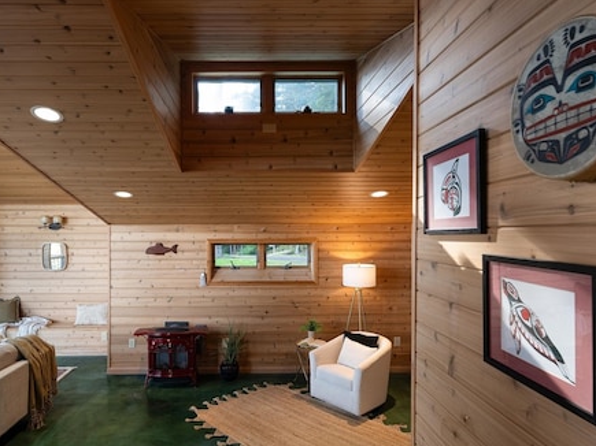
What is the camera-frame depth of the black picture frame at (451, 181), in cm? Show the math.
Edges: (477, 128), (476, 234)
True size across the view ≈ 37.2 cm
Size in pixels = sqrt((477 - 476)^2 + (234 - 128)^2) = 106 px
Focal length ≈ 350 px
Depth = focal length * true size / size in pixels = 350 * 37.2 / 106 = 122.8 cm
